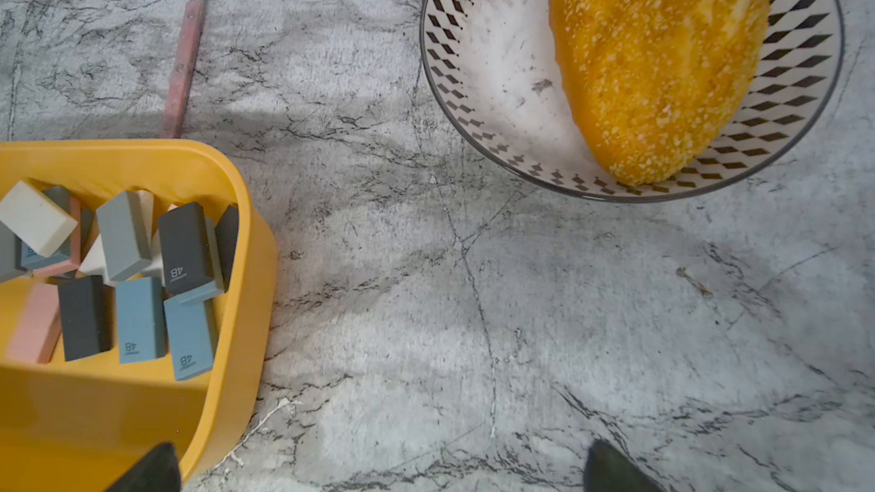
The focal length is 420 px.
How much distance separates the camera from the patterned bowl located at (486, 38)? About 0.270m from the camera.
Tell me how wide the dark eraser located at (81, 294) is. Close to 0.027m.
How far does the dark eraser located at (81, 294) lie from the point of view of this shot? I'd estimate 0.253m.
